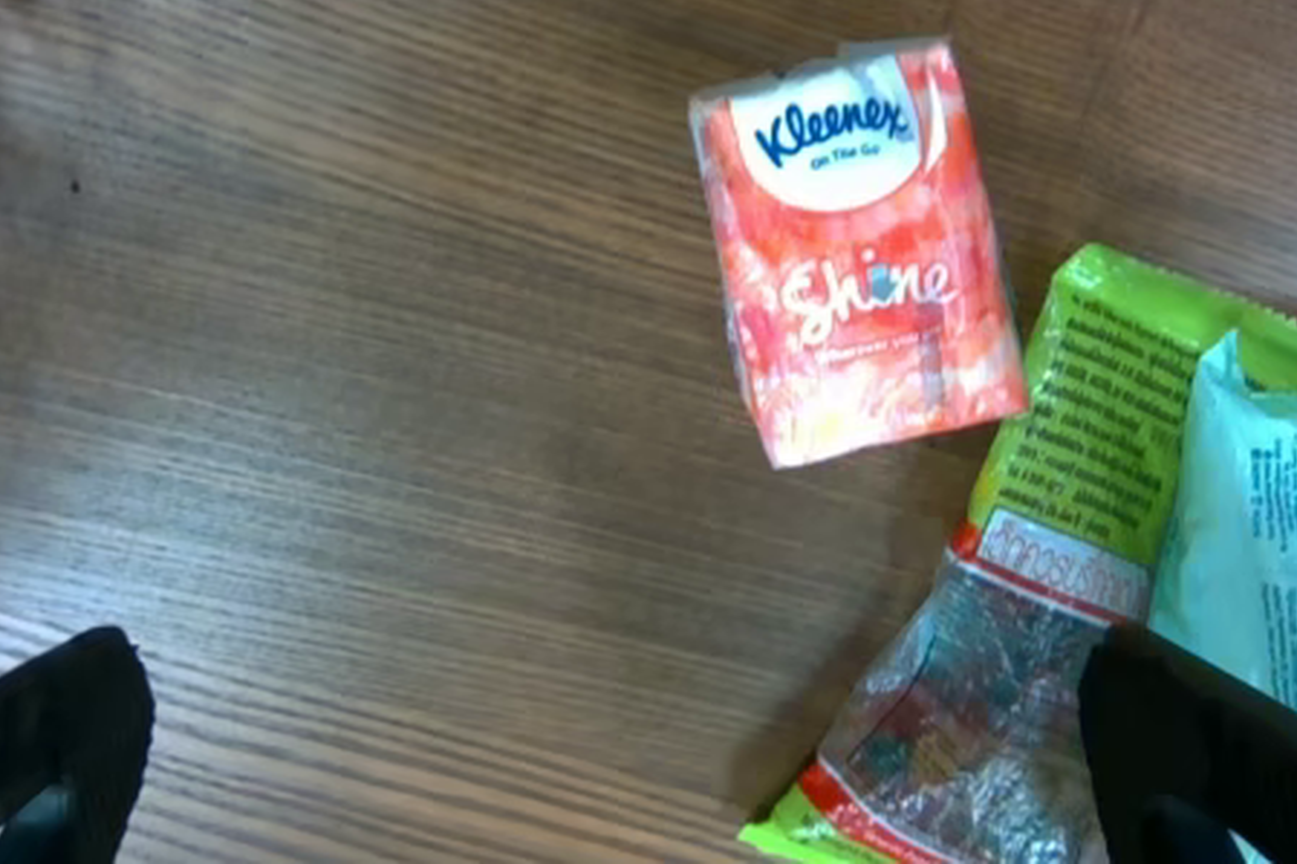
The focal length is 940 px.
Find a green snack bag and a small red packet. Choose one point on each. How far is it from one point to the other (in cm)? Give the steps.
Green snack bag: at (943, 778), depth ≈ 21.5 cm
Small red packet: at (879, 356), depth ≈ 18.1 cm
Gap across the image ≈ 10.1 cm
Depth gap = 21.5 − 18.1 = 3.4 cm
Straight-line distance = √(gap across the image² + depth gap²) = √(10.1² + 3.4²) = 10.7 cm
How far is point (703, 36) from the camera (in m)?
0.199
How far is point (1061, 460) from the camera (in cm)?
20.3
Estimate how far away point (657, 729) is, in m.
0.237
